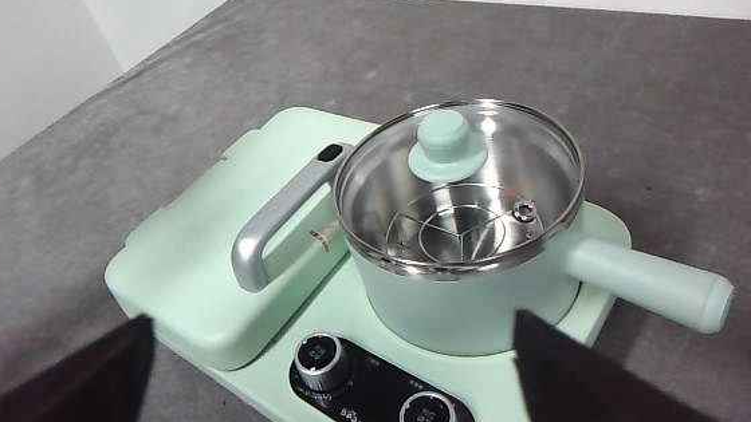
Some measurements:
[request] gripper to the steamer at column 463, row 216: go left or go right? Tell me briefly.
[reply] Right, judging by the image.
[request] Distance from the jaw tips to the steamer at column 463, row 216 along the approach axis in inches? Tell me briefly.
[reply] About 10 in, forward only.
